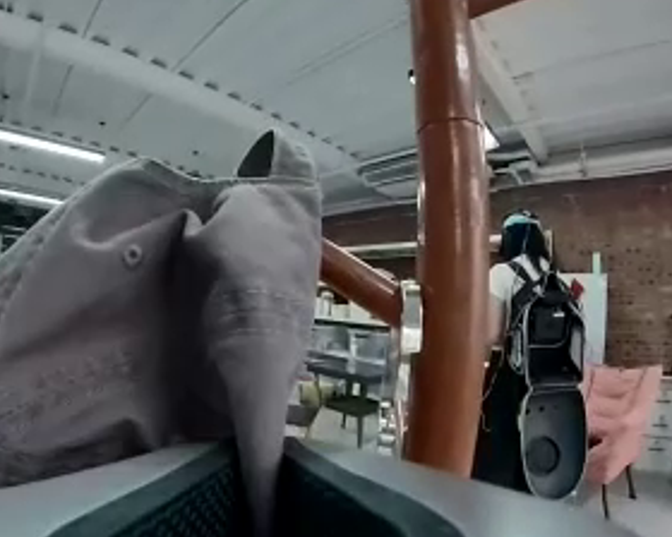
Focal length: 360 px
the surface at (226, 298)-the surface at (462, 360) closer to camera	The surface at (226, 298).
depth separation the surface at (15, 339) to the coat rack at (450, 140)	2.8 inches.
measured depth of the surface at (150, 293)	4.1 inches.
